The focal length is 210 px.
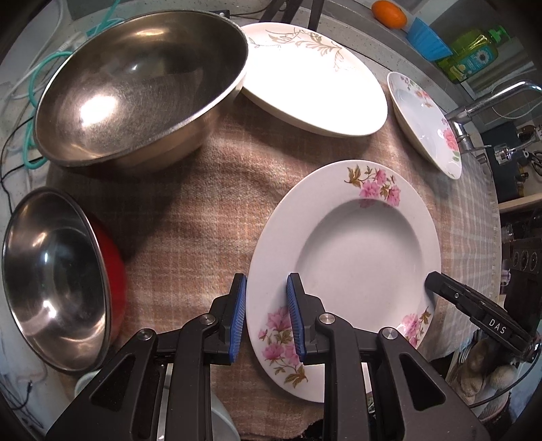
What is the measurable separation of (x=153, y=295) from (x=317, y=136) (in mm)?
188

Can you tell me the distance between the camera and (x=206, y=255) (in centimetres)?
14.0

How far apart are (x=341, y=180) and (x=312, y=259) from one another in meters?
0.06

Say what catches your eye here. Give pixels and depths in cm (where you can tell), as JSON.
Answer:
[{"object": "green bottle", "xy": [474, 57]}, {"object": "large steel bowl", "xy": [135, 88], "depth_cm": 13.4}, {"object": "red bowl", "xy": [117, 265], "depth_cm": 9.3}, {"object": "rose plate", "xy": [426, 122], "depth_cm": 23.7}, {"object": "tap", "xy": [480, 105]}, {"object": "orange", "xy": [389, 13]}]

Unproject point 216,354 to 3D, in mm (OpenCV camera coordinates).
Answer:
(-18, 47, 63)

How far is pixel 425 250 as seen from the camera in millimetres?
161

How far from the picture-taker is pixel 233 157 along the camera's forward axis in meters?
0.15

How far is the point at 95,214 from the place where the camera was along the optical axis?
12.0 cm

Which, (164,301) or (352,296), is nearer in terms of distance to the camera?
(164,301)

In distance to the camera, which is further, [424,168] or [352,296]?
[424,168]

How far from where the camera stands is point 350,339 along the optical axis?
6.4 cm

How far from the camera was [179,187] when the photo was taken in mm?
140

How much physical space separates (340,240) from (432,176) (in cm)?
20.8

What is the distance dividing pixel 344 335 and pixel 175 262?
4.55 inches

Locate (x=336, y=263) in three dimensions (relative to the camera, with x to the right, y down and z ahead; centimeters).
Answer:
(5.1, 2.8, 14.8)

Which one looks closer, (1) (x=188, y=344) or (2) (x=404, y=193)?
(1) (x=188, y=344)

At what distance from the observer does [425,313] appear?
15.3cm

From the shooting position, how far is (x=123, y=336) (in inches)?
4.45
